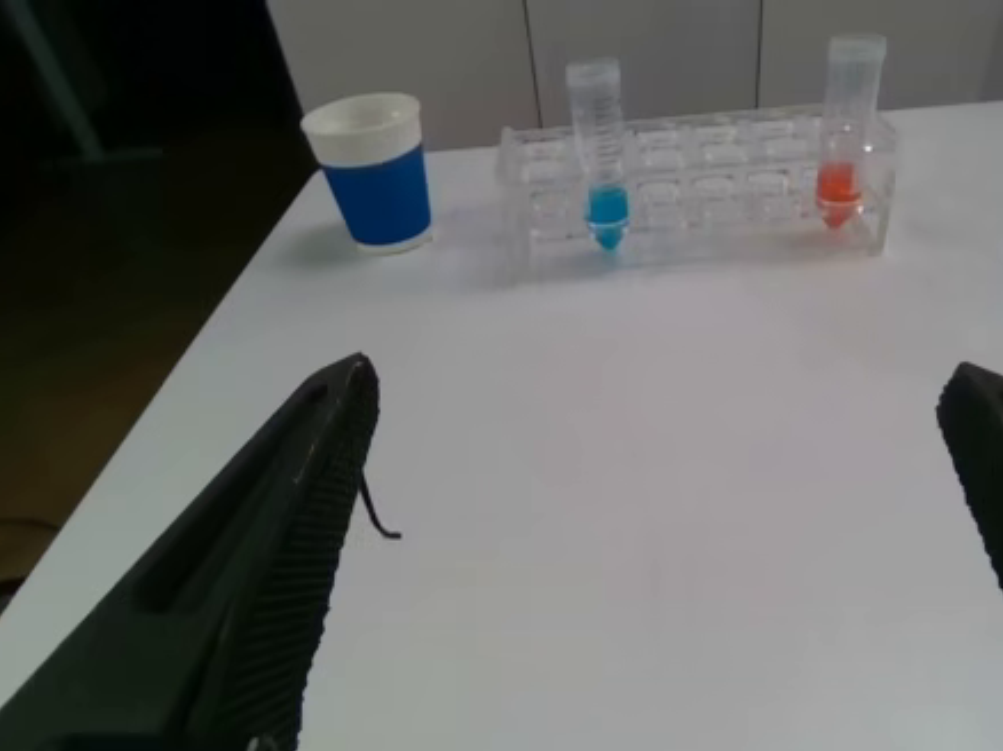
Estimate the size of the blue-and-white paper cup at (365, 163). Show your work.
Real span ≈ 10.6 cm
Opposite edges: (358, 97), (375, 252)
Span in pixels = √((375 − 358)² + (252 − 97)²) = 156 px
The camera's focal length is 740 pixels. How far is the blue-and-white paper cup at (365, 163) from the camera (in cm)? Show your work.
Distance from the camera = focal length × real span ÷ span in pixels = 740 × 10.6 ÷ 156 = 50.3 cm
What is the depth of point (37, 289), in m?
2.171
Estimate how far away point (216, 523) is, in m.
0.080
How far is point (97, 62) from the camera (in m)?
2.970
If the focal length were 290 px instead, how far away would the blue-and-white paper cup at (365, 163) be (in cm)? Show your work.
Distance from the camera = focal length × real span ÷ span in pixels = 290 × 10.6 ÷ 156 = 19.7 cm
